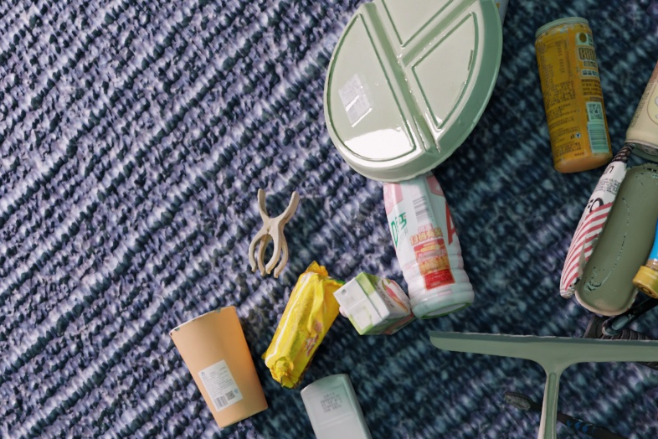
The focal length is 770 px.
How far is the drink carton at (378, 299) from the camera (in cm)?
79.2
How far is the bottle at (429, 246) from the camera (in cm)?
81.5
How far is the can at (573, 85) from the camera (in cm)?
78.1
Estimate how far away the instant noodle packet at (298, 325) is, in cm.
83.0
